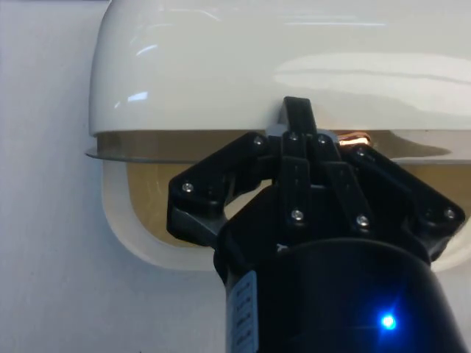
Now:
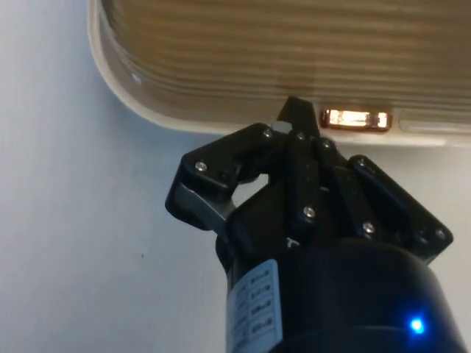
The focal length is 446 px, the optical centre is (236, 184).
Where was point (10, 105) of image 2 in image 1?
[27, 229]
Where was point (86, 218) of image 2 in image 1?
[89, 324]
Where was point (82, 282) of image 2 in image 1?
out of view
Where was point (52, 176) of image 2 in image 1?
[61, 288]
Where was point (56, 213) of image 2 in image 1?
[63, 320]
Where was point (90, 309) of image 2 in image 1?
out of view
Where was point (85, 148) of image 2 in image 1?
[89, 263]
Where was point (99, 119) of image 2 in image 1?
[102, 238]
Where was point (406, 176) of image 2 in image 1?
hidden
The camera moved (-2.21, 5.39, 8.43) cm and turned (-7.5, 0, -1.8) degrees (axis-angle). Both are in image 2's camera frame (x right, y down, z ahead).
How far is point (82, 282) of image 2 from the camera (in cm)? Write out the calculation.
Match in image 1: out of view, so can't triangulate
Estimated depth ≈ 47.9 cm
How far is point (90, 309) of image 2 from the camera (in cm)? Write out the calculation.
Match in image 1: out of view, so can't triangulate
Estimated depth ≈ 48.4 cm
